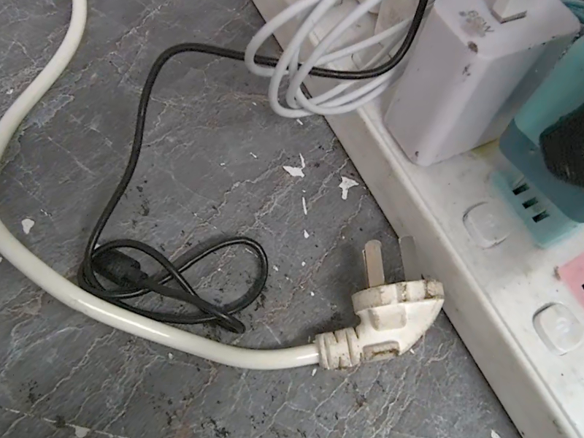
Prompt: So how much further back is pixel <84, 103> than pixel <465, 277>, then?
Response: Approximately 45 mm.

